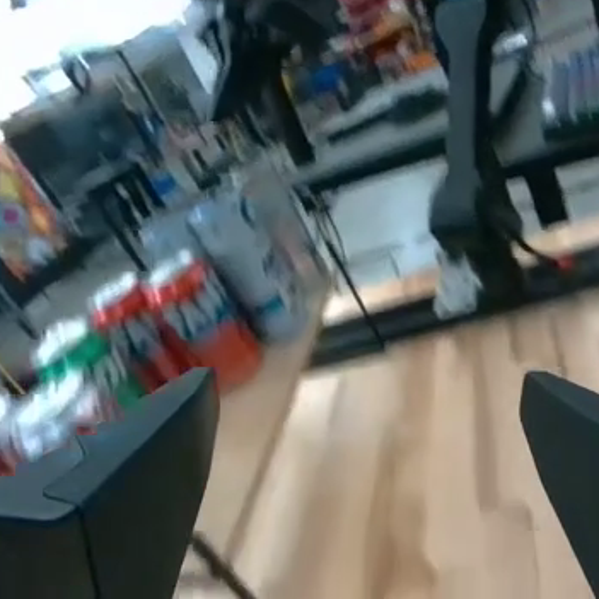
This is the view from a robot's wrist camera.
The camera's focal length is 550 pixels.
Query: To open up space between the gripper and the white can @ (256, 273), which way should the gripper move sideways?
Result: right
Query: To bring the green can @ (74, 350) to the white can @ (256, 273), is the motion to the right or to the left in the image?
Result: right
